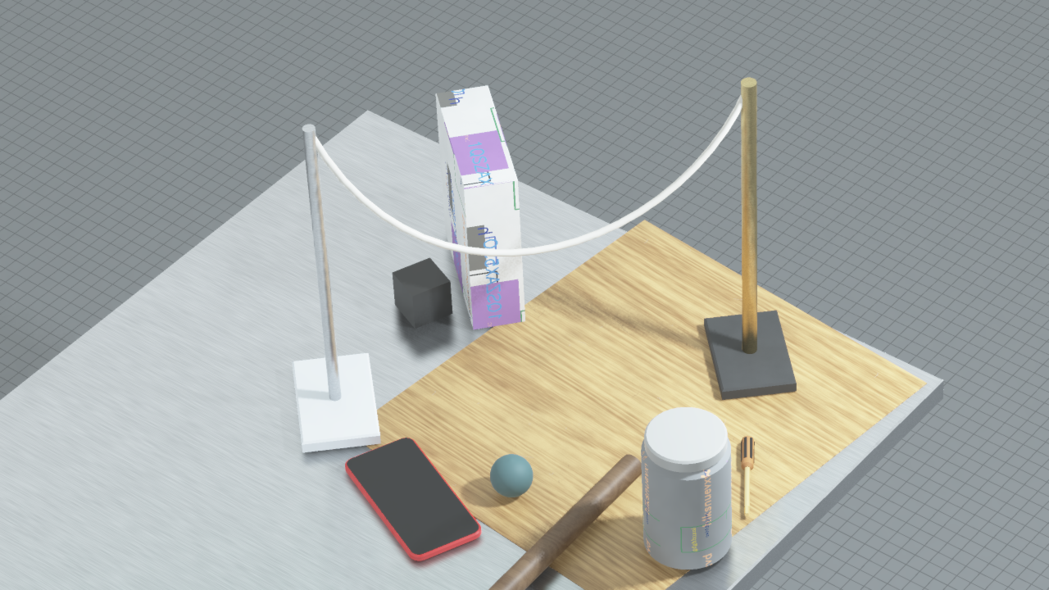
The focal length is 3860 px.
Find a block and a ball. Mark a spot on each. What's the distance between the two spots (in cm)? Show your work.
Block: pixel (422, 292), depth ≈ 398.8 cm
Ball: pixel (511, 475), depth ≈ 378.6 cm
Offset in the image plane ≈ 20.2 cm
Depth offset = 398.8 - 378.6 = 20.2 cm
Total distance = √(offset in the image plane² + depth offset²) = √(20.2² + 20.2²) = 28.6 cm
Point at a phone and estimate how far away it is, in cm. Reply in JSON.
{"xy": [413, 499], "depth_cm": 380.7}
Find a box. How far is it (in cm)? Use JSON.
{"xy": [480, 206], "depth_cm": 390.0}
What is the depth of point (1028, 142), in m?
5.27
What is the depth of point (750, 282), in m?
3.88
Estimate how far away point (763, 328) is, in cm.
396.7
